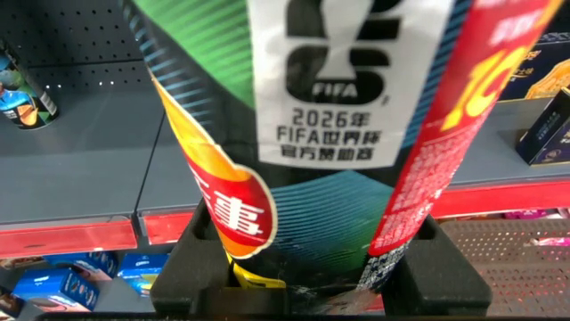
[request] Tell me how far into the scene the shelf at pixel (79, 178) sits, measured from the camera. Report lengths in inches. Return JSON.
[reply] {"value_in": 15.3}
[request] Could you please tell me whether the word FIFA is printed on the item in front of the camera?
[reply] Yes, it is.
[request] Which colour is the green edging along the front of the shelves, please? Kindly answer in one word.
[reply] Red
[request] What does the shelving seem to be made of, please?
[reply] The shelving seems to be made of painted metal.
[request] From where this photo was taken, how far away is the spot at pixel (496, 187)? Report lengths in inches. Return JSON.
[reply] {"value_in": 15.5}
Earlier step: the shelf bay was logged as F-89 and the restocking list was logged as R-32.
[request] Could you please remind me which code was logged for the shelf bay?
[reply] The shelf bay was logged as F-89.
